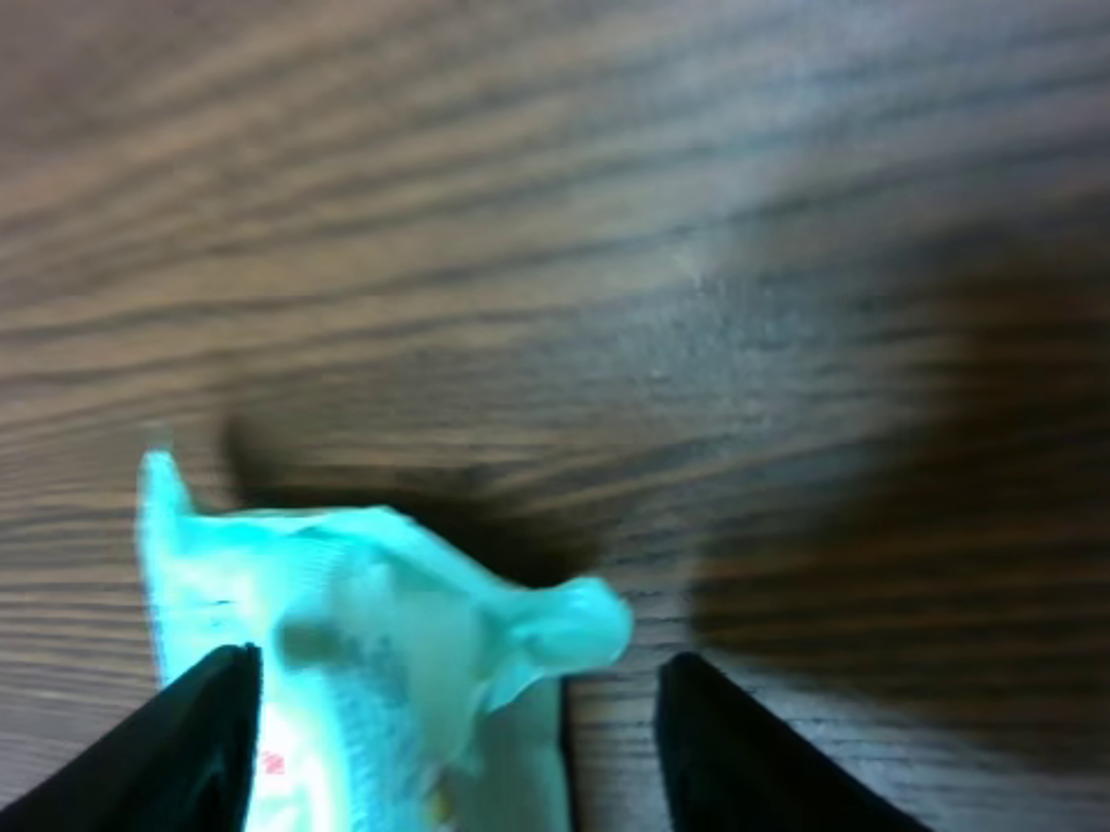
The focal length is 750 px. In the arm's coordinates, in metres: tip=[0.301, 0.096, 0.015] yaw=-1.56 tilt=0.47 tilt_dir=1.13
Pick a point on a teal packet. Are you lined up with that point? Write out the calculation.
Teal packet: at (419, 650)
Where the gripper would land: (508, 630)
Offset right in the image ~ -0.011 m
Offset up in the image ~ -0.003 m
Image right, in the arm's axes = (cos(yaw), sin(yaw)) = (cos(-1.56), sin(-1.56)) = (0.011, -1.000)
Image up, in the arm's axes = (-sin(yaw), cos(yaw)) = (1.000, 0.011)
Move = offset right * image right + offset up * image up = -0.011 * (0.011, -1.000) + (-0.003) * (1.000, 0.011) = (-0.003, 0.011) m
Target = tip + move = (0.301, 0.096) + (-0.003, 0.011) = (0.298, 0.107) m
Length of the move = sqrt((-0.003)**2 + 0.011**2) = 0.011 m
Lined up (within 0.02 m)? 0.011 < 0.02, so yes
